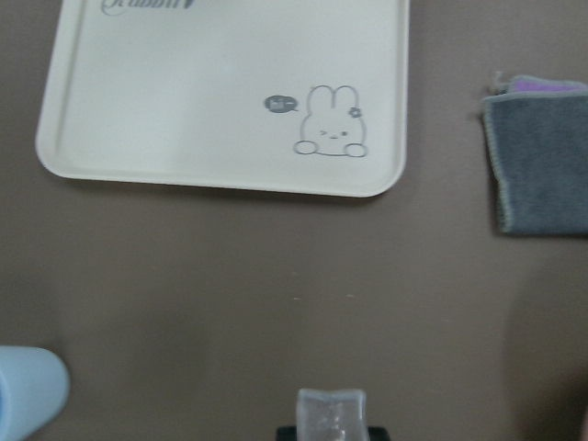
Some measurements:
Input: Find the depth of the point at (491, 116). Measure in meters. Just the number.
Output: 0.347
Input: Okay, the point at (293, 29) versus the point at (544, 409): which one's closer to the camera?
Output: point at (544, 409)
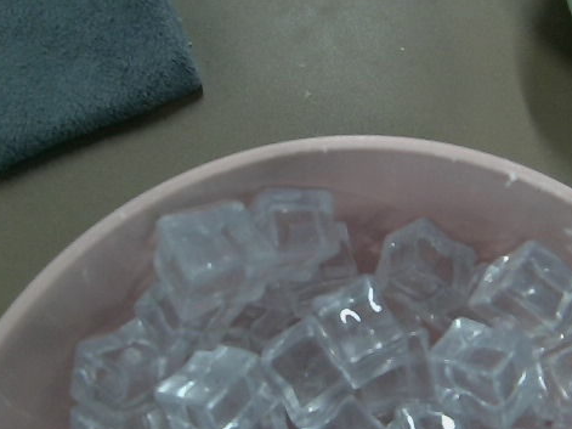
Input: Find the depth of the point at (43, 331). Measure in meters. Just the number.
Output: 0.139
Input: Okay, the point at (123, 208) versus the point at (165, 157): which one's closer to the camera?
Output: point at (123, 208)
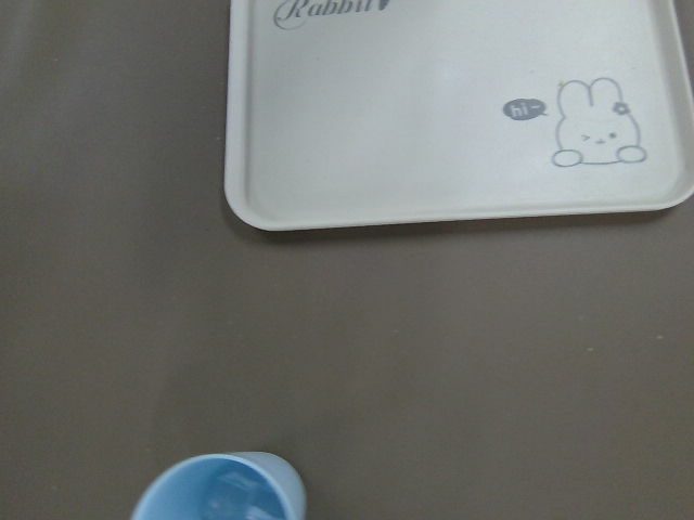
Input: Find the depth of the point at (383, 131). Measure in meters. Just the number.
Output: 0.346
Input: Okay, the point at (15, 186) versus the point at (579, 502): which one's closer to the camera?
Output: point at (579, 502)
